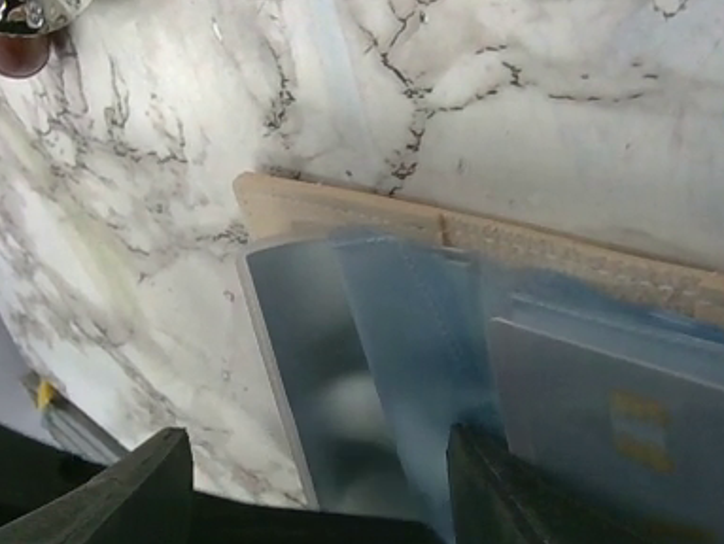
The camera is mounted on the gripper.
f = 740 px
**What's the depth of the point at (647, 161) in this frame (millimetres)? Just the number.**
94

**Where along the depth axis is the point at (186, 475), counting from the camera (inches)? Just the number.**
5.5

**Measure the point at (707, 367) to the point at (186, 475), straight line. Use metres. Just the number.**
0.095

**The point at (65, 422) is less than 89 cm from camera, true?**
yep

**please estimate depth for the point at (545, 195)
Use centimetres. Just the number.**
10.9

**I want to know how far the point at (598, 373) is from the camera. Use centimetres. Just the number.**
9.7

